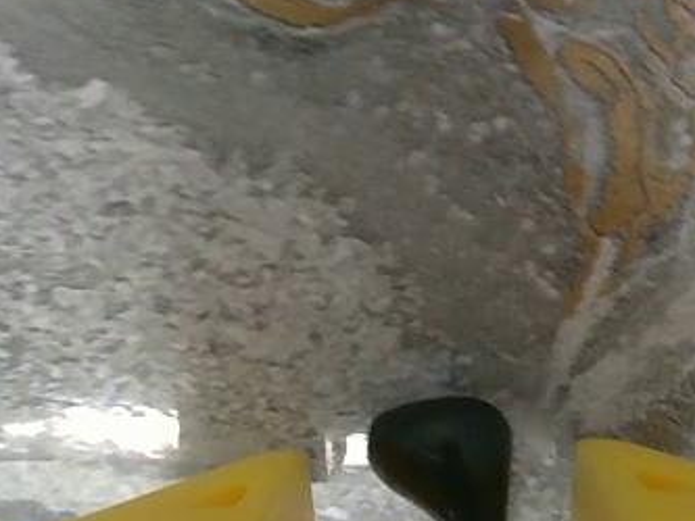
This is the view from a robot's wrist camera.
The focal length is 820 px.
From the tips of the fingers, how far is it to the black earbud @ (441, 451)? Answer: 0.004 meters.
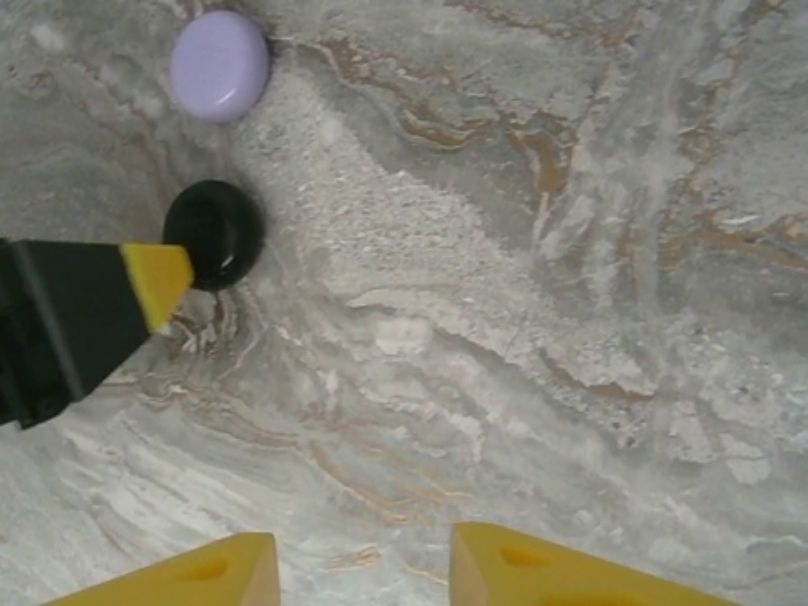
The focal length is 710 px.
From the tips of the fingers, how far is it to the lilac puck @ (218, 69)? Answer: 0.259 meters.
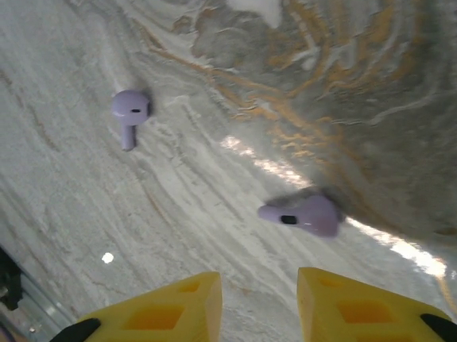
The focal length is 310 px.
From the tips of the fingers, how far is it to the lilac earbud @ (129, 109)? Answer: 0.093 meters.
